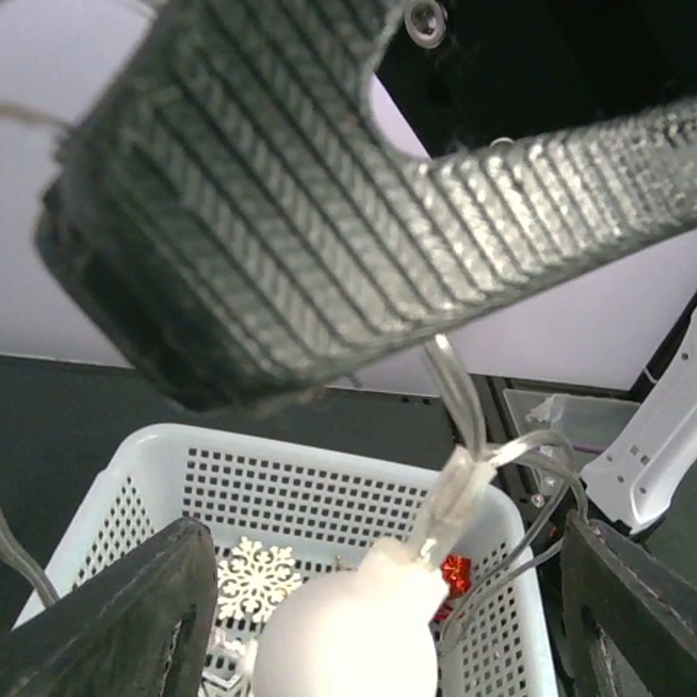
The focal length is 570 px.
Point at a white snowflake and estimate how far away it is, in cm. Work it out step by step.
Position in the image: (259, 577)
Edge pixels: (253, 621), (263, 546)
Size in pixels = √((263 − 253)² + (621 − 546)²) = 76 px
Actual size ≈ 6.6 cm
Distance from the camera = focal length × actual size / size in pixels = 570 × 6.6 / 76 = 49.5 cm
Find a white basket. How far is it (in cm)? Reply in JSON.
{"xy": [317, 501], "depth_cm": 52.3}
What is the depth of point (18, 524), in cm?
49.9
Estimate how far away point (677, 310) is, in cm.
79.5
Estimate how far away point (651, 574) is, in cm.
7.1
